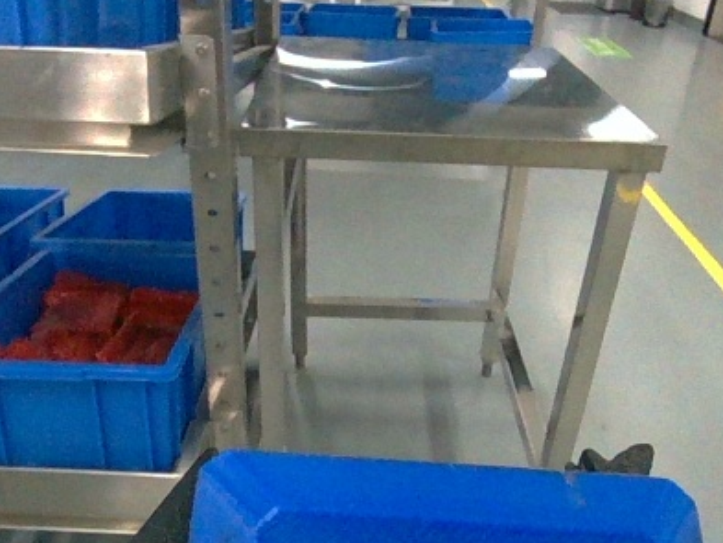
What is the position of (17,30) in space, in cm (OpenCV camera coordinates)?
(-32.5, -22.7, 70.4)

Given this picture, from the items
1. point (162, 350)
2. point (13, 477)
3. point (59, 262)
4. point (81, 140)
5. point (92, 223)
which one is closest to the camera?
point (81, 140)

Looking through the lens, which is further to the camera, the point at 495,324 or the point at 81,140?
the point at 495,324

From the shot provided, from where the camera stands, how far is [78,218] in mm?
1593

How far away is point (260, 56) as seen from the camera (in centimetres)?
131.4

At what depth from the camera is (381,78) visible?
1.240 m

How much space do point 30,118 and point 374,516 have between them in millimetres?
759

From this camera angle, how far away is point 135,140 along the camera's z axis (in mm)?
770

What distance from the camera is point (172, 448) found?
1.000 meters

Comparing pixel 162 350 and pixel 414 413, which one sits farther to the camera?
pixel 414 413

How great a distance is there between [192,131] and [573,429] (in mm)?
748

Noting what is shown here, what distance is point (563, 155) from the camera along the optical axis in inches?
38.23

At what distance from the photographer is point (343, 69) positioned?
1285 millimetres

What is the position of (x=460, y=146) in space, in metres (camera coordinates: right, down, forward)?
(0.126, -0.159, 0.968)

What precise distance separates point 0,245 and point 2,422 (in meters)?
0.613

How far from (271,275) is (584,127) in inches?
18.51

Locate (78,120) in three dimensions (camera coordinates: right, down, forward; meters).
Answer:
(-0.278, -0.148, 0.731)

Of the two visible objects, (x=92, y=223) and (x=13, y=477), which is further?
(x=92, y=223)

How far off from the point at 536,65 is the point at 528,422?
2.160ft

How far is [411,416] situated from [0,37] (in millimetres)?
1225

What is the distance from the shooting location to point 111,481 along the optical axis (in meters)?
0.976

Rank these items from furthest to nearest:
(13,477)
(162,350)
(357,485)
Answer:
(162,350) → (13,477) → (357,485)

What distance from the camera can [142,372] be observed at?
0.936 metres
